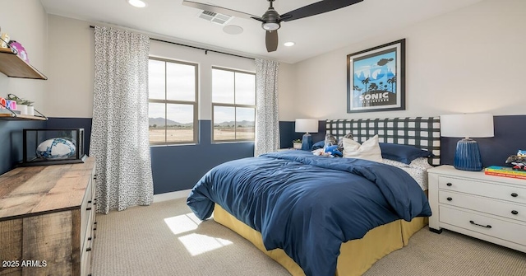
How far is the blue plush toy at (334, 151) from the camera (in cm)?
330.7
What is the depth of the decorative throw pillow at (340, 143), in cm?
370.5
